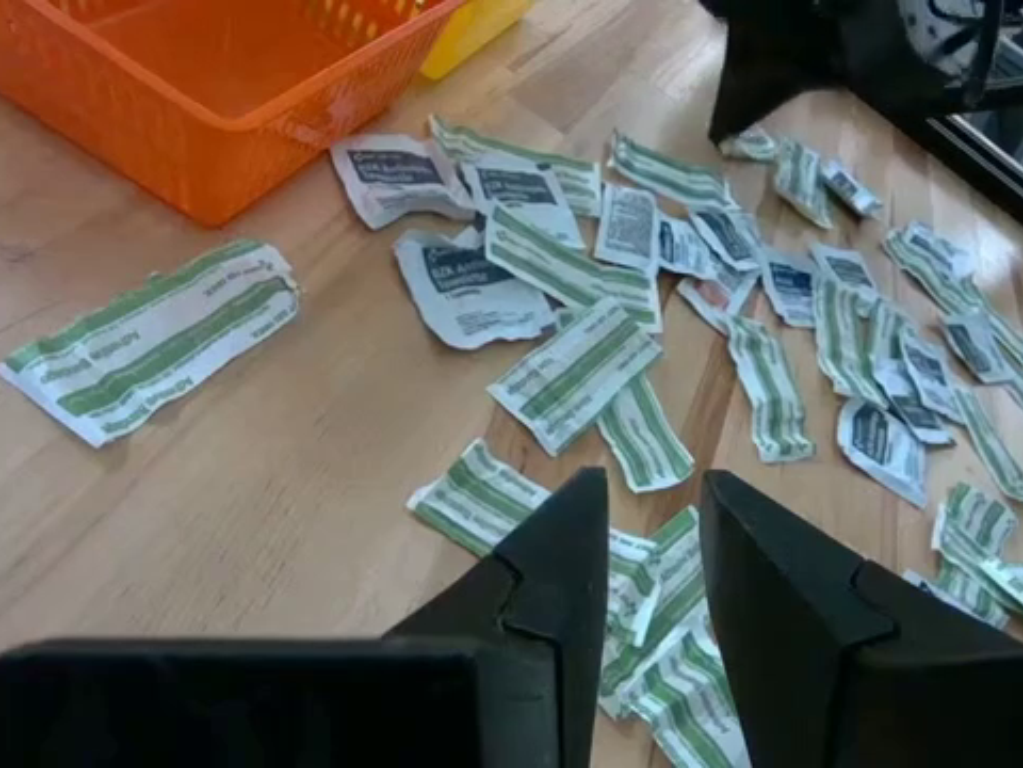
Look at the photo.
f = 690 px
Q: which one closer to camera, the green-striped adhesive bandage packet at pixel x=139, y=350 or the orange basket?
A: Pretty sure it's the green-striped adhesive bandage packet.
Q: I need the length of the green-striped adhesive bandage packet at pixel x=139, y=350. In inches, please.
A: It comes to about 3.3 inches.
